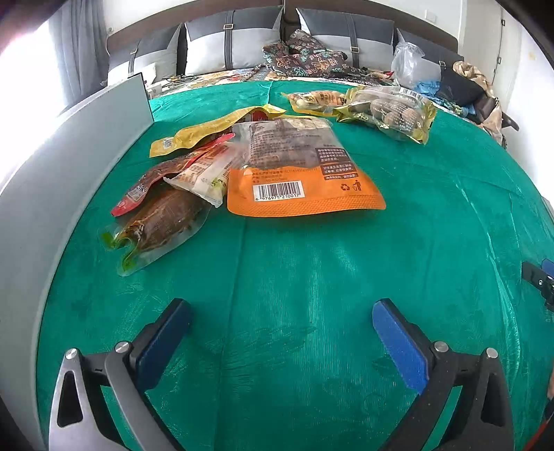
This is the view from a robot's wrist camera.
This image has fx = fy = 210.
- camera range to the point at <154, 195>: 12.7 centimetres
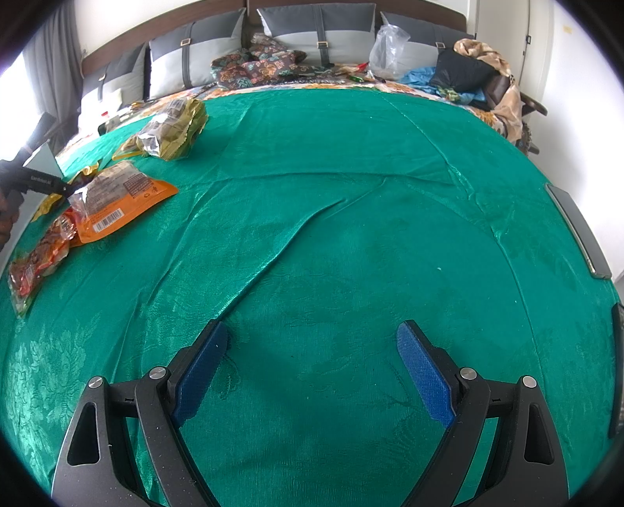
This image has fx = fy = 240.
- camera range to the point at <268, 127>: 26.7 centimetres
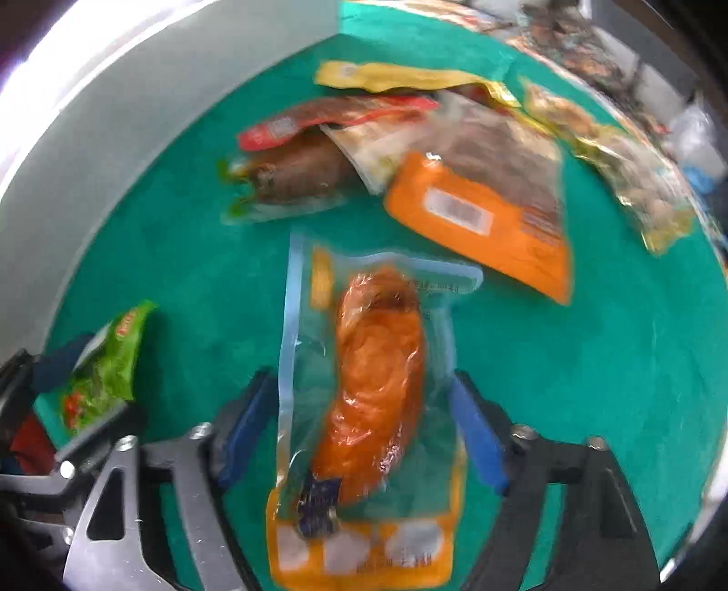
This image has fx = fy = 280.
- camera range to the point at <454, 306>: 11.4 centimetres
